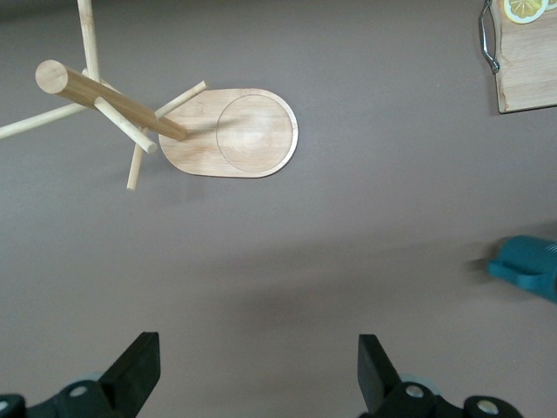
### Farther one, point (505, 54) or point (13, 327)? Reply in plain English.
That's point (13, 327).

### Kindly provide the distance between point (13, 327) and point (10, 106). Reply in plain English.
About 37.0 centimetres apart.

### What's the depth of point (117, 33) in this frame? Reply in plain English.
Looks like 52.5 centimetres.

